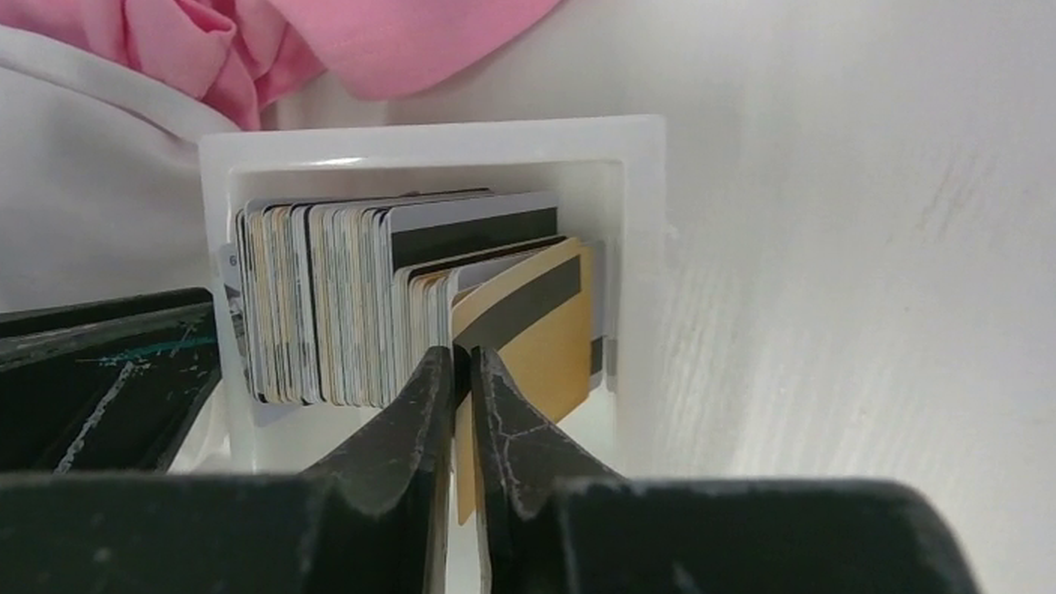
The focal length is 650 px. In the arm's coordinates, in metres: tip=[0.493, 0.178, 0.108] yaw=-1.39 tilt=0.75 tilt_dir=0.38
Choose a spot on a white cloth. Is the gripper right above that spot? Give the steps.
White cloth: pixel (17, 188)
Spot straight below the gripper: (471, 342)
Gap right in the picture ≈ -0.153 m
Gap up in the picture ≈ 0.038 m
Picture right, in the arm's axes = (cos(yaw), sin(yaw)) = (cos(-1.39), sin(-1.39)) = (0.180, -0.984)
Picture up, in the arm's axes = (-sin(yaw), cos(yaw)) = (0.984, 0.180)
Move = gap right * picture right + gap up * picture up = -0.153 * (0.180, -0.984) + 0.038 * (0.984, 0.180) = (0.010, 0.157) m
Goal = tip + move = (0.493, 0.178) + (0.010, 0.157) = (0.503, 0.335) m
Length of the move = sqrt(0.010^2 + 0.157^2) = 0.157 m
Lined up (within 0.02 m)? 0.157 >= 0.02, so no
